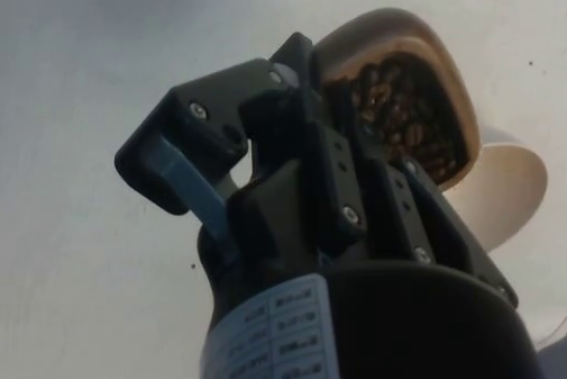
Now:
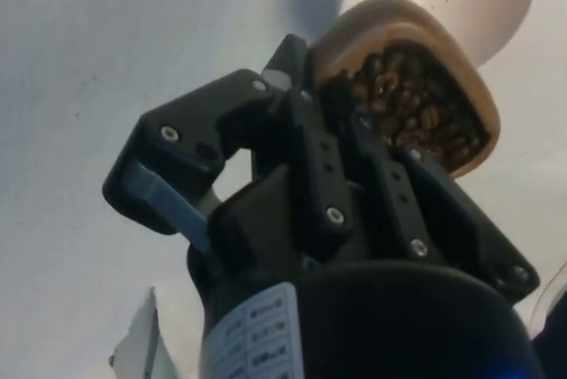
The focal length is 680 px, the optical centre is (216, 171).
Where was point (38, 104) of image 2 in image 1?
[84, 220]
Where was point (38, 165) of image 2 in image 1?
[59, 273]
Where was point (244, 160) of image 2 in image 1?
hidden
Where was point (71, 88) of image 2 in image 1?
[120, 211]
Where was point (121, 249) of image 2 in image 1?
[105, 354]
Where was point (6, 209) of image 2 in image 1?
[9, 308]
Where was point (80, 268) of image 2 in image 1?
[57, 368]
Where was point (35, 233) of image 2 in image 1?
[28, 332]
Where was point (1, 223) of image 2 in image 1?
out of view
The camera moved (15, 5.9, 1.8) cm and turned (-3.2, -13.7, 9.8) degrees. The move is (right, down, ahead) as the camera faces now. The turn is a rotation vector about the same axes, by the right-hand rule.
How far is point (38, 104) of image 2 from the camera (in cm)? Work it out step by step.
In image 1: (84, 220)
Lens distortion: small
With the camera's turn undone = (84, 220) rotated by (3.2, 13.7, -9.8) degrees = (254, 189)
Disparity in x = 254 - 38 = 216 px
Pixels from centre = 254 - 216 = 38 px
Depth = (focal length * move right - pixels from centre * move ahead) / disparity = (680 * 15 - 38 * 1.8) / 216 = (10200 - 68.4) / 216 = 10131.6 / 216 = 46.9 cm
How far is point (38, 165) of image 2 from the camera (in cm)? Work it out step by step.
In image 1: (59, 273)
Lens distortion: small
With the camera's turn undone = (59, 273) rotated by (3.2, 13.7, -9.8) degrees = (240, 243)
Disparity in x = 240 - 38 = 202 px
Pixels from centre = 240 - 216 = 24 px
Depth = (focal length * move right - pixels from centre * move ahead) / disparity = (680 * 15 - 24 * 1.8) / 202 = (10200 - 43.2) / 202 = 10156.8 / 202 = 50.3 cm
